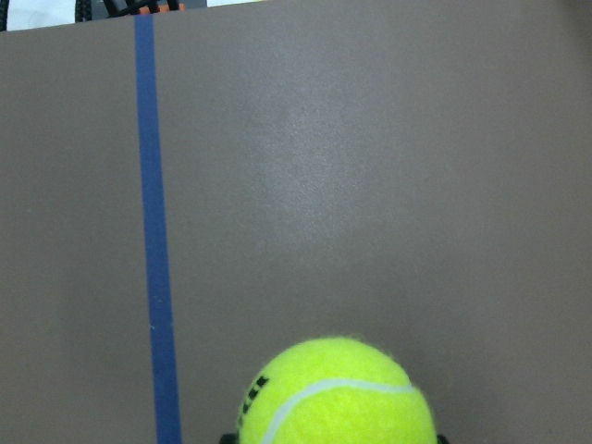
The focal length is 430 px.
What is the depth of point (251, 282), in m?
0.221
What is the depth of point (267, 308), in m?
0.217
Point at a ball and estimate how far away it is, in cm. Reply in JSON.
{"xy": [331, 390], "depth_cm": 12.8}
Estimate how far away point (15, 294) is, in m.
0.220
